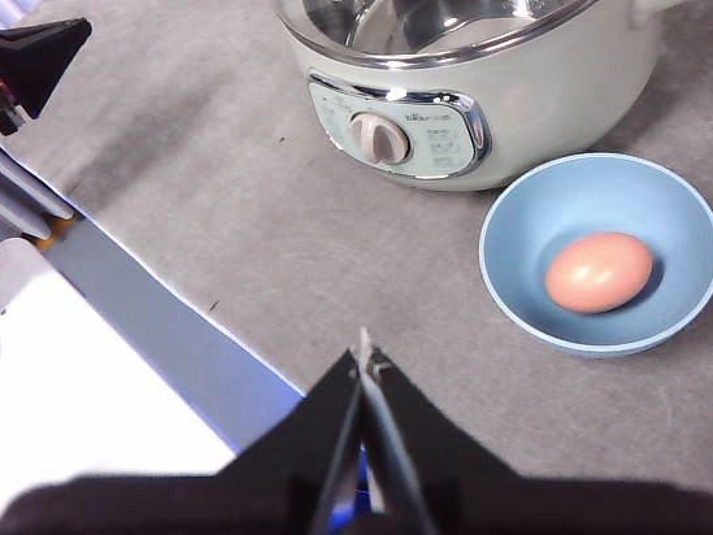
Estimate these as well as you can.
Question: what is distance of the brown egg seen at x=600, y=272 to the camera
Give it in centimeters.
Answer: The brown egg seen at x=600, y=272 sits about 32.4 cm away.

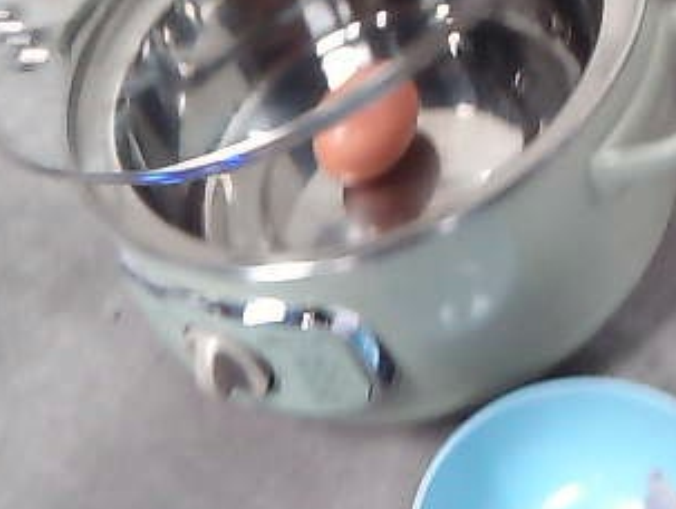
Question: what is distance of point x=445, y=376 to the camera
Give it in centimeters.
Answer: Point x=445, y=376 sits about 37.4 cm away.

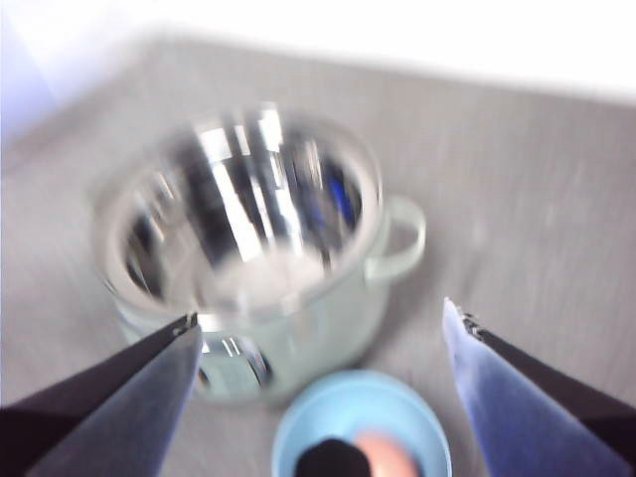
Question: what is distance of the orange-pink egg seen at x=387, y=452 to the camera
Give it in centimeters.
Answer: The orange-pink egg seen at x=387, y=452 sits about 32.4 cm away.

